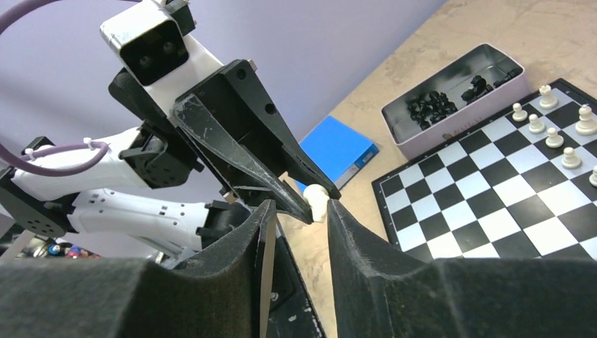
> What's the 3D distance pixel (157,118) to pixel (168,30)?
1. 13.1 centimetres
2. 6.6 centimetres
1. 13.1 centimetres
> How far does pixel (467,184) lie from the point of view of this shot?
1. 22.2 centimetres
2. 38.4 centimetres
2. 38.4 centimetres
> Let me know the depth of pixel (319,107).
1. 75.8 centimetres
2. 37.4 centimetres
1. 75.8 centimetres
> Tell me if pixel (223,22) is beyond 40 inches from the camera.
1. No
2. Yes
1. No
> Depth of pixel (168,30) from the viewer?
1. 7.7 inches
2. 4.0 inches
1. 7.7 inches
